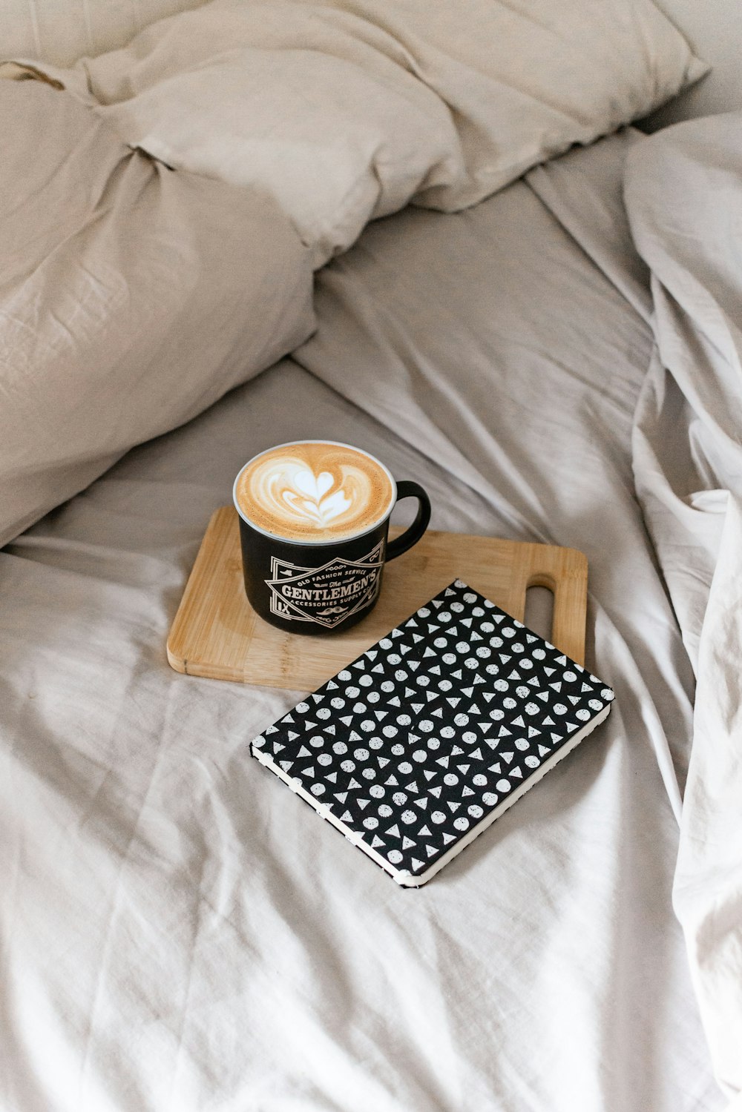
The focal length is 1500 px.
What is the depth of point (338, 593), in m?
0.762
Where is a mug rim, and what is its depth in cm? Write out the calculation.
Location: (309, 540)
Edges: (231, 497), (396, 496)
Span in the image = √((396 - 231)² + (497 - 496)²) = 165 px
Physical span ≈ 8.1 cm
Distance = focal length · physical span / span in the image = 1500 · 8.1 / 165 = 73.6 cm
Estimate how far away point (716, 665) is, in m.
0.744
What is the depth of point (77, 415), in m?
0.808
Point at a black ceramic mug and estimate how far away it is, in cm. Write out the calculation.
Location: (320, 531)
Edges: (297, 631), (337, 442)
Span in the image = √((337 - 297)² + (631 - 442)²) = 193 px
Physical span ≈ 9.9 cm
Distance = focal length · physical span / span in the image = 1500 · 9.9 / 193 = 76.9 cm
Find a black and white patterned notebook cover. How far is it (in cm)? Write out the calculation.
Location: (435, 733)
Edges: (305, 800), (568, 660)
Span in the image = √((568 - 305)² + (800 - 660)²) = 298 px
Physical span ≈ 14.5 cm
Distance = focal length · physical span / span in the image = 1500 · 14.5 / 298 = 73.0 cm
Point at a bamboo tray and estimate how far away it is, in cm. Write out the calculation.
Location: (404, 589)
Edges: (171, 629), (584, 576)
Span in the image = √((584 - 171)² + (629 - 576)²) = 416 px
Physical span ≈ 22.4 cm
Distance = focal length · physical span / span in the image = 1500 · 22.4 / 416 = 80.8 cm
